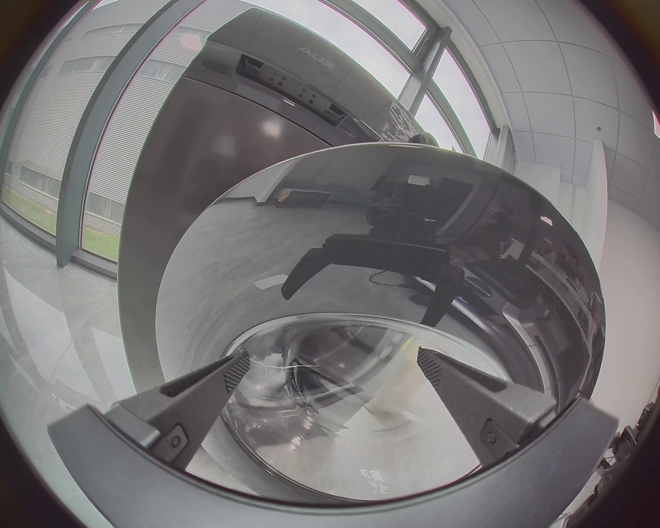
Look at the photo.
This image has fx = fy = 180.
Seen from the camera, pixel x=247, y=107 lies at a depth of 5 inches.
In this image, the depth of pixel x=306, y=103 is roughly 6 inches.
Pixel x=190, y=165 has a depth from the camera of 5 inches.
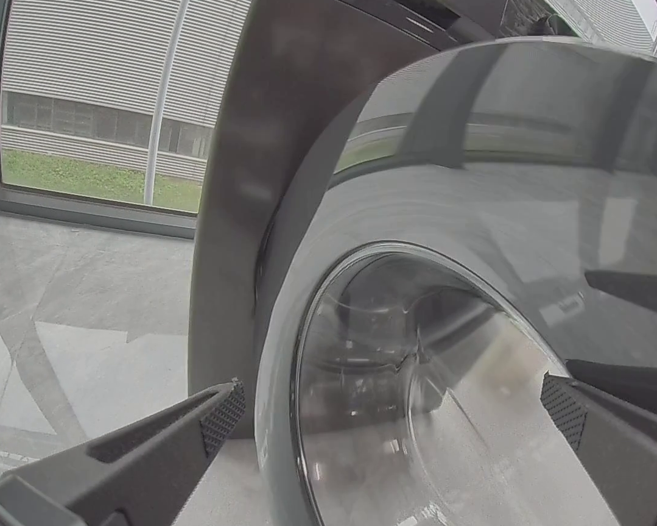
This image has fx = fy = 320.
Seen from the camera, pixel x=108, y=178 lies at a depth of 37 inches.
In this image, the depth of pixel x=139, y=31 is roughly 28 inches.
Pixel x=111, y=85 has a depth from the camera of 30 inches.
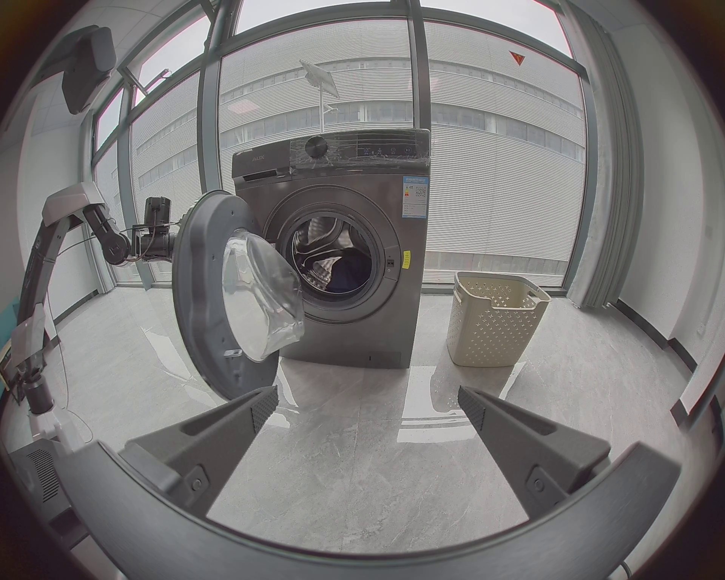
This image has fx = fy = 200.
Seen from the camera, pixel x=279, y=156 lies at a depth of 18 inches.
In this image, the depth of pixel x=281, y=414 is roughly 23 inches.
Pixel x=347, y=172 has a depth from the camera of 18 inches.
